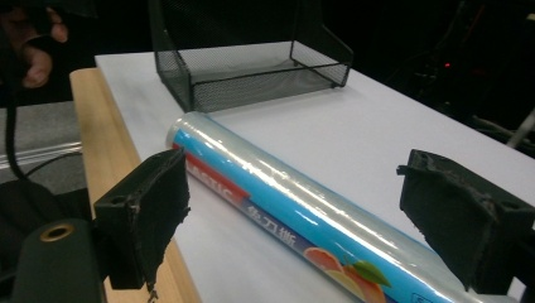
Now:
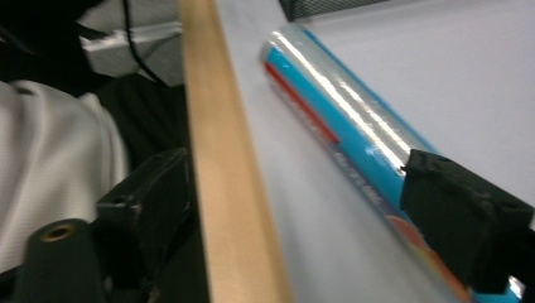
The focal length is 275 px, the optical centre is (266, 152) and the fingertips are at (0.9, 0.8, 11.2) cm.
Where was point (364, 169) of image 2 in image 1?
[276, 215]
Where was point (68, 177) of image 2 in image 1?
out of view
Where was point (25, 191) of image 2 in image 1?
out of view
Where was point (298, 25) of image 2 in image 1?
[201, 114]
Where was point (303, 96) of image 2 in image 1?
[212, 166]
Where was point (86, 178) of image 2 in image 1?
out of view
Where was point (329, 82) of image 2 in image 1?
[236, 153]
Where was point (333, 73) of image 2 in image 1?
[240, 147]
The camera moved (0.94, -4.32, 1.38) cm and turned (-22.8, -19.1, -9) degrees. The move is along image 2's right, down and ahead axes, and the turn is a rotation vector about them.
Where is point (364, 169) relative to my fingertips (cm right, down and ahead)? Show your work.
Same point in image 1: (276, 215)
Lens distortion: small
With the camera's turn undone = (276, 215) rotated by (22.8, 19.1, 9) degrees = (371, 112)
Disparity in y = 112 - 169 = -57 px
Pixels from centre = 112 - 152 = -40 px
Depth = (focal length × move down - pixels from centre × move ahead) / disparity = (275 × (-4.32) - (-40) × 1.38) / (-57) = (-1188 - (-55.2)) / (-57) = -1132.8 / (-57) = 19.9 cm
Right of the camera = (x - centre x) × depth / focal length = (364 - 266) × 19.9 / 275 = 7.1 cm
Down from the camera = (y - centre y) × depth / focal length = (169 - 152) × 19.9 / 275 = 1.2 cm
Offset = (right, down, depth) - fingertips = (7.1, 1.2, 19.9) - (0.9, 0.8, 11.2) = (6.2, 0.4, 8.7) cm
Would the fingertips close on that exact spot? no
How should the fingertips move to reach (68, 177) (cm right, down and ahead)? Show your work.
Same point in image 1: out of view, so can't triangulate
Depth ≈ 23.1 cm
Right of the camera ≈ -16.8 cm
Down from the camera ≈ 2.1 cm
Offset = (right, down, depth) - fingertips = (-16.8, 2.1, 23.1) - (0.9, 0.8, 11.2) = (-17.7, 1.3, 11.9) cm
Would the fingertips close on that exact spot? no
